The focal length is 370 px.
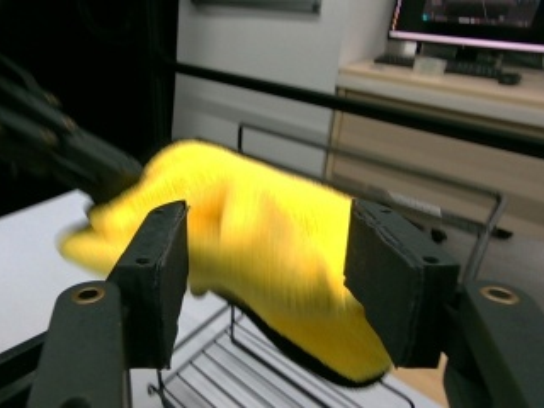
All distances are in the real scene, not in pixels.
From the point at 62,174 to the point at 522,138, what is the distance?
38.98 inches

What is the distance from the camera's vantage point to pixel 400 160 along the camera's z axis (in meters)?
1.428

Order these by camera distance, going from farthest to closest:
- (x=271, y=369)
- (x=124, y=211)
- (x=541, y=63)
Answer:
(x=541, y=63) → (x=271, y=369) → (x=124, y=211)

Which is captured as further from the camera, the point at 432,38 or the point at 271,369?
the point at 432,38

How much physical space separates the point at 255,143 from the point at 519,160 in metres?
1.006

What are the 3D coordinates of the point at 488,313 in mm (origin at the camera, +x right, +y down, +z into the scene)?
(35, 18, 63)

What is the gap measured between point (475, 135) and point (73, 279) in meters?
0.922

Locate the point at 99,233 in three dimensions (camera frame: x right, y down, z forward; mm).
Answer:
(-84, 14, 172)

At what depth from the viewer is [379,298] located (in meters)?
0.088

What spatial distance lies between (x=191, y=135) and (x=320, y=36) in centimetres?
89.7

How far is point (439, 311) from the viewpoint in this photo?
0.247 feet

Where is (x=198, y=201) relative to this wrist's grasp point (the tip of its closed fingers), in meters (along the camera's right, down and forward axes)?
(-0.032, -0.008, 0.057)

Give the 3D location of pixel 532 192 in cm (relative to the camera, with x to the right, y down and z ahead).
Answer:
(80.4, -3.4, 122.4)

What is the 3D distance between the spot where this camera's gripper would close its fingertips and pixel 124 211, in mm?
90

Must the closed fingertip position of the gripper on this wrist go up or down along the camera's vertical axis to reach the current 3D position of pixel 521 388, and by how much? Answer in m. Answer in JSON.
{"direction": "down", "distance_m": 0.017}

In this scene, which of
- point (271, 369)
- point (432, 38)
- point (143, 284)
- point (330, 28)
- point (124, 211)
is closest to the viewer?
point (143, 284)

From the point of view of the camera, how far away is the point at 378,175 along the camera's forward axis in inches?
59.08

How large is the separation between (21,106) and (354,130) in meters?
1.416

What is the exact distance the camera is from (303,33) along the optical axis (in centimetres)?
140.4

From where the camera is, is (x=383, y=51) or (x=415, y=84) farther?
(x=383, y=51)

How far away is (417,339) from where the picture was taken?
0.077 metres

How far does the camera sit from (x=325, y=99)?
3.746 feet

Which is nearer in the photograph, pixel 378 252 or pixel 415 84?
pixel 378 252

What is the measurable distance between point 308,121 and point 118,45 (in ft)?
2.875

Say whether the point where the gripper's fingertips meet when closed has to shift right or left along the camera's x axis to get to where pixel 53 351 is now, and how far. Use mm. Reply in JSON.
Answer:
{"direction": "left", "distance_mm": 30}

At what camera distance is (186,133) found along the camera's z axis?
1996mm

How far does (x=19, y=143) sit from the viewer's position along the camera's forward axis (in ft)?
0.496
